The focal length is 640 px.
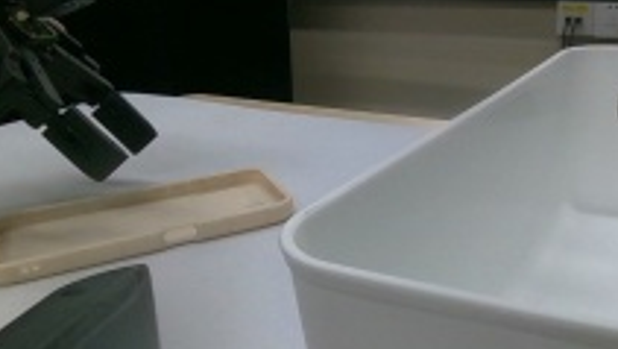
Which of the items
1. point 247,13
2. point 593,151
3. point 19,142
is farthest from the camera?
point 247,13

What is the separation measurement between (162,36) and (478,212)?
1565 millimetres

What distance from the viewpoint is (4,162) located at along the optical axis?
566 mm

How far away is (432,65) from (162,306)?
1.50 meters

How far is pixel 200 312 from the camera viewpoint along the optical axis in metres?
0.30

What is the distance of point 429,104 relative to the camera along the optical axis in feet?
5.76

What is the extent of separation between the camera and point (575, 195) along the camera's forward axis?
0.36 metres

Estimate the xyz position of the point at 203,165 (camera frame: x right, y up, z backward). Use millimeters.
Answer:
(-78, 5, -512)

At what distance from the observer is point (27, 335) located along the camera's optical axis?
2.74 inches

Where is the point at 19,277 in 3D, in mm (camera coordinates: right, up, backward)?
(-149, -55, -355)

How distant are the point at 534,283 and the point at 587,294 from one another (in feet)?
0.09

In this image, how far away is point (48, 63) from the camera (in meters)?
0.43

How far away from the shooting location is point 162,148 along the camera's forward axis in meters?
0.57

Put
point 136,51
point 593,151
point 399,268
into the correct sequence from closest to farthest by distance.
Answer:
point 399,268 < point 593,151 < point 136,51

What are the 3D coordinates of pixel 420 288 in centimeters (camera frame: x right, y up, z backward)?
(2.1, -2.1, -11.6)

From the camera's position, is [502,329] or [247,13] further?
[247,13]

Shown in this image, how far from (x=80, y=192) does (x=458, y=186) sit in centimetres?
33.2

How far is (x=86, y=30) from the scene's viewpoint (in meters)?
1.65

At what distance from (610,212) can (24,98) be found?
0.33 metres

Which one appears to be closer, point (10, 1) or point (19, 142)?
point (10, 1)

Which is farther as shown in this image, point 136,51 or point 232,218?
point 136,51

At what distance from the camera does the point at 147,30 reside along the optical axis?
1696mm

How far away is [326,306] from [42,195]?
399mm
